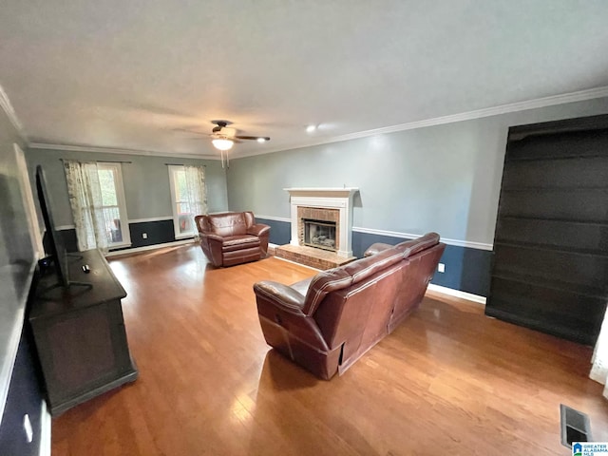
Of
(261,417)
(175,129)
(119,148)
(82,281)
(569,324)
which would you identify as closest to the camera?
(261,417)

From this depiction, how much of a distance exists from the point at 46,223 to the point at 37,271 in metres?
1.08

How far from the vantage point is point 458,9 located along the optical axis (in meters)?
1.21

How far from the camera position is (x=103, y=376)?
183 cm

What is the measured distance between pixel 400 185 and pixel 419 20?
2.56m

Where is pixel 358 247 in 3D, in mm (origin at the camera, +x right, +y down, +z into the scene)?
(963, 343, 4355)

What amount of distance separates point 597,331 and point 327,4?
3.44 m

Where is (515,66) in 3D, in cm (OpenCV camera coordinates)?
(154, -118, 180)

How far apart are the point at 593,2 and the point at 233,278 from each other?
4.26 metres

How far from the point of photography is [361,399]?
5.80ft

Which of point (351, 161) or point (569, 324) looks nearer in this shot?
point (569, 324)

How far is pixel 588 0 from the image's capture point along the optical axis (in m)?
1.15

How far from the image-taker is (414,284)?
8.14ft

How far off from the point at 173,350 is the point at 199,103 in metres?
2.42

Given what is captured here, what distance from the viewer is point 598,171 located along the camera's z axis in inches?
86.4

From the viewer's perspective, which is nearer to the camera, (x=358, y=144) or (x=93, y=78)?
(x=93, y=78)

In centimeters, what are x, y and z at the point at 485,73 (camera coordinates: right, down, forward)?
(141, -120, 192)

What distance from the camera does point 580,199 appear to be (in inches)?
89.8

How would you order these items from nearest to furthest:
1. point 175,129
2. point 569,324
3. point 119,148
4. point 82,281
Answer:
point 82,281
point 569,324
point 175,129
point 119,148

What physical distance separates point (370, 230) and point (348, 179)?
3.17ft

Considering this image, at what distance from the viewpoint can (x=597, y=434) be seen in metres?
1.51

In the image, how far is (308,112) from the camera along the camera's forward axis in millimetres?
2914

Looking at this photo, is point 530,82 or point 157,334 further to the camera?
point 157,334
